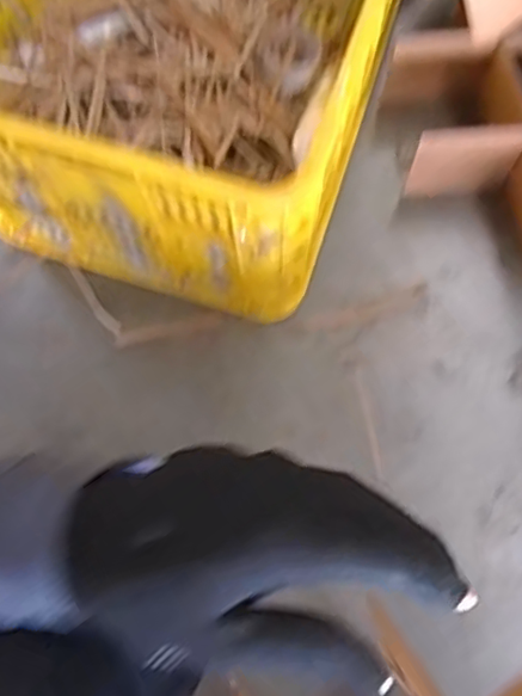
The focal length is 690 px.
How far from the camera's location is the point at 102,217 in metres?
0.740

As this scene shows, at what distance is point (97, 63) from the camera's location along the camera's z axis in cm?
71.7

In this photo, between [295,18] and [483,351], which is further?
[295,18]

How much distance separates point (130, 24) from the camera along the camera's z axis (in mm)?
756

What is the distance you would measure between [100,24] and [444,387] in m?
0.572

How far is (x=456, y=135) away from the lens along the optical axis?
0.751 meters

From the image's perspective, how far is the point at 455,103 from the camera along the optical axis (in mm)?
903

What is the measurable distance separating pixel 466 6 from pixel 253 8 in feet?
0.908

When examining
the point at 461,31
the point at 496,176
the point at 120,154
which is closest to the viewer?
the point at 120,154

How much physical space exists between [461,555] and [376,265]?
0.335m

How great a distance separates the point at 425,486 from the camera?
0.769 metres

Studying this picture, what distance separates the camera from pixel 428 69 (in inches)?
33.31

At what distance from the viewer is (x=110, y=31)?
751mm

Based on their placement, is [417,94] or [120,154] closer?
[120,154]

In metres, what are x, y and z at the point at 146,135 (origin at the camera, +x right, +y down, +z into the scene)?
(-0.124, -0.232, 0.727)

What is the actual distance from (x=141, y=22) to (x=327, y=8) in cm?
31.2

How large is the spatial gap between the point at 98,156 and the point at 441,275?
462mm

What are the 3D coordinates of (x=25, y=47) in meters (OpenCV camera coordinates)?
(-0.258, -0.330, 0.720)

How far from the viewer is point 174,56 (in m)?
0.764

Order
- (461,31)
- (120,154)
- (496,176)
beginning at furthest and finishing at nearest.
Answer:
1. (496,176)
2. (461,31)
3. (120,154)

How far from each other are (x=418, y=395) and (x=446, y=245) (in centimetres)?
19.8

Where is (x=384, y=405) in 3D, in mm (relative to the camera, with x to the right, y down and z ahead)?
(138, 61, 794)
